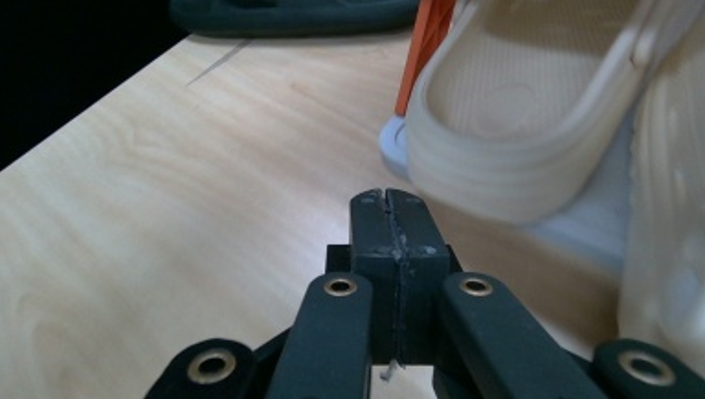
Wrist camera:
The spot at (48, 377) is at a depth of 0.202 meters.
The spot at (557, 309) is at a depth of 0.170 meters.
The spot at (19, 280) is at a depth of 0.247 meters.
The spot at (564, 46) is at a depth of 0.202 meters.
